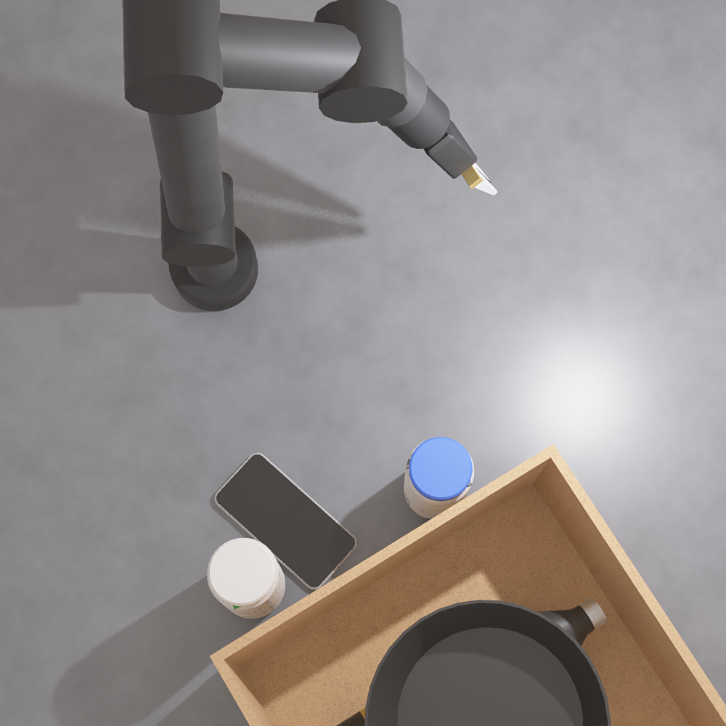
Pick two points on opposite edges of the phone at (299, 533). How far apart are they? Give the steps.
True size ≈ 15.6 cm
Edge pixels: (233, 474), (338, 568)
Size in pixels = √((338 − 233)² + (568 − 474)²) = 141 px
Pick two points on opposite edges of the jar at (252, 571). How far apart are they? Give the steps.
True size ≈ 6.9 cm
Edge pixels: (222, 602), (271, 553)
Size in pixels = √((271 − 222)² + (602 − 553)²) = 69 px
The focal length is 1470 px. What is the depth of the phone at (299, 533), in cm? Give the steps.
Distance = focal length × true size / size in pixels = 1470 × 15.6 / 141 = 162.6 cm
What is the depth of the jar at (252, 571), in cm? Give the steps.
Distance = focal length × true size / size in pixels = 1470 × 6.9 / 69 = 147.0 cm
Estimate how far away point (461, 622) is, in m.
1.477
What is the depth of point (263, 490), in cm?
163.1
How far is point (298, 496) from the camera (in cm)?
162.9
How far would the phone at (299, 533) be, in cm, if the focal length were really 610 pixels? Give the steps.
Distance = focal length × true size / size in pixels = 610 × 15.6 / 141 = 67.5 cm
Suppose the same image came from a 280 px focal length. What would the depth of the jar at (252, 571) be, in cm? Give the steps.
Distance = focal length × true size / size in pixels = 280 × 6.9 / 69 = 28.0 cm
